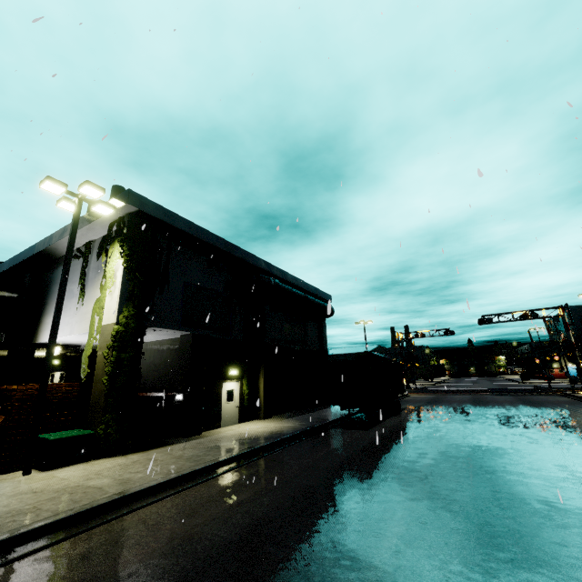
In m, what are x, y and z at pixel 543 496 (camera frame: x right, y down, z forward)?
(5.85, 4.75, 6.74)

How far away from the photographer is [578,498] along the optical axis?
21.4 feet

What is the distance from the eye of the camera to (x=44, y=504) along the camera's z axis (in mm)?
6660

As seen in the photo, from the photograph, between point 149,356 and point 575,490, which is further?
point 149,356

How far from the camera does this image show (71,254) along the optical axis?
11.0 m

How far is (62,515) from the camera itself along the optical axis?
6.01 m

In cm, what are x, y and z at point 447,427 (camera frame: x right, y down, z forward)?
(820, 716, 1522)

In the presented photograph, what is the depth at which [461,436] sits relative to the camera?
13.0m

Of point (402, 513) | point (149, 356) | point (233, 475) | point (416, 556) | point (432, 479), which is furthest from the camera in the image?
point (149, 356)

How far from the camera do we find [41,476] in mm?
8750

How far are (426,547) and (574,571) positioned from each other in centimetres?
196

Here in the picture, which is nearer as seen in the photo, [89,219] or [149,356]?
[89,219]

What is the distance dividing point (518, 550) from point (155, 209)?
15.6 metres

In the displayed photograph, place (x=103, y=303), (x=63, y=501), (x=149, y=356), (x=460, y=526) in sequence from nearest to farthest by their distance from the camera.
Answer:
(x=460, y=526)
(x=63, y=501)
(x=103, y=303)
(x=149, y=356)

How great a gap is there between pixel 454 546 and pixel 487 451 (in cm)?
727

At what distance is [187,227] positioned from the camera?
1509 cm

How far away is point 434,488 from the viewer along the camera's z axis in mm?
7395

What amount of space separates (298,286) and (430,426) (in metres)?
13.8

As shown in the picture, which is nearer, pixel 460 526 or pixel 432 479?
pixel 460 526

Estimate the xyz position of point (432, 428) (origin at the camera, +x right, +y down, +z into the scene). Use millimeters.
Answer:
(7354, 7164, 15133)

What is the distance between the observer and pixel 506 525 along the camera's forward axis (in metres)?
5.55

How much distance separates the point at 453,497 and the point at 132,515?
24.2 ft

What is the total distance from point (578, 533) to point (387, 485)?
3.71m
